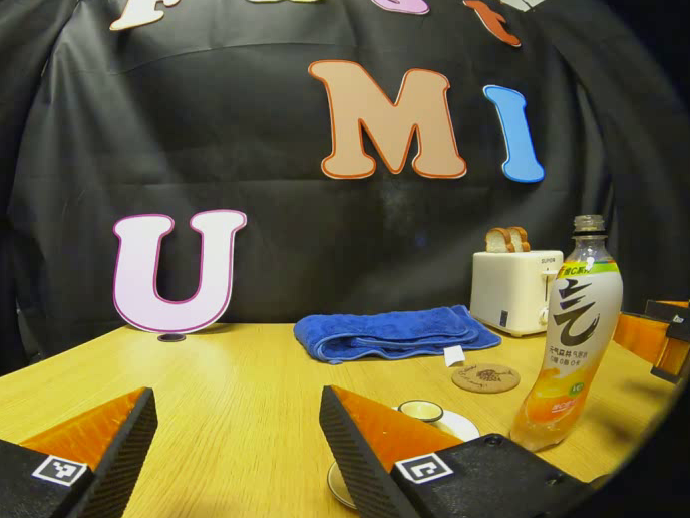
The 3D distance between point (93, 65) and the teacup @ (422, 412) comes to 1.133 meters.
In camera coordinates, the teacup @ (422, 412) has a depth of 0.206 meters.
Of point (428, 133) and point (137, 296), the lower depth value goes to point (137, 296).
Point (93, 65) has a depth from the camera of 0.558 meters.
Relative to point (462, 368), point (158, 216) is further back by 0.225 meters.
